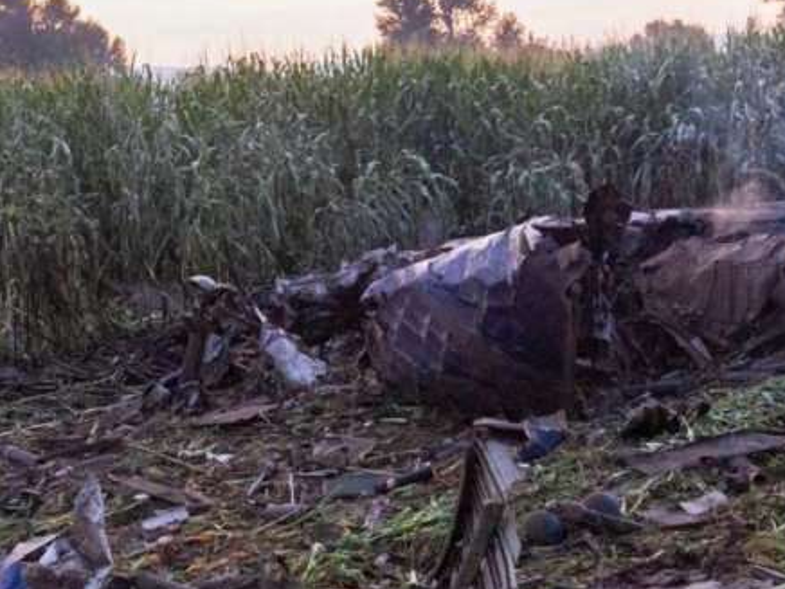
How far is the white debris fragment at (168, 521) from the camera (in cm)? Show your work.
Endpoints: (140, 525), (190, 514)
True size: about 18.4 cm
Size in the image = sqrt((190 - 140)^2 + (525 - 514)^2) = 51 px
Focal length: about 1160 px
Depth = focal length * true size / size in the image = 1160 * 18.4 / 51 = 418.5 cm
